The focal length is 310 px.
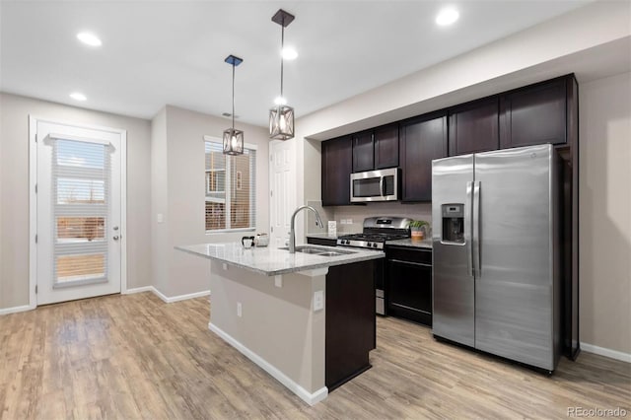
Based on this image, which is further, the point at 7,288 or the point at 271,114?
the point at 7,288

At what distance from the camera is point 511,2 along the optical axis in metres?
2.19

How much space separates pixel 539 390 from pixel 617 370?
87 cm

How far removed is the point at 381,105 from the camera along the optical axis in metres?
3.63

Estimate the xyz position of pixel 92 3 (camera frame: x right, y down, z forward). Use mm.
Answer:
(-1633, -1510, 2234)

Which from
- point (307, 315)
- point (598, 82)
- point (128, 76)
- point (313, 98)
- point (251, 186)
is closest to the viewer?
point (307, 315)

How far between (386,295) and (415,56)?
2.61 meters

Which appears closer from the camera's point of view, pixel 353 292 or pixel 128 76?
pixel 353 292

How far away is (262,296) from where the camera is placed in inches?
98.7

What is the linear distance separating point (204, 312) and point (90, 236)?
7.03 ft

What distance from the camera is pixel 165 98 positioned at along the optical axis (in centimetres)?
408

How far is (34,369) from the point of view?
8.12ft

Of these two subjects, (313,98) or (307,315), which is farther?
(313,98)

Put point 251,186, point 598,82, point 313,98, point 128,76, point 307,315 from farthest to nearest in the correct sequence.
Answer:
point 251,186 > point 313,98 > point 128,76 > point 598,82 > point 307,315

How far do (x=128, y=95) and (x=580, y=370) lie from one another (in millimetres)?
5519

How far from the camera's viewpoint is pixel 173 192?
4.39 m

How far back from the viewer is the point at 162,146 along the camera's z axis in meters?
4.50

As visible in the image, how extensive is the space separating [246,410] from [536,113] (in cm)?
335

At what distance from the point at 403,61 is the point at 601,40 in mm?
1472

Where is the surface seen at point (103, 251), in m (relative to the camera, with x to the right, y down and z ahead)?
(-3.16, 0.62, 4.55)

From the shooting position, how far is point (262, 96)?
3.99 m

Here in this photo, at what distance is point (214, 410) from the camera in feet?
6.43

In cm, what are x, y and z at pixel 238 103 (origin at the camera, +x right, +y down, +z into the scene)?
(-108, -149, 425)
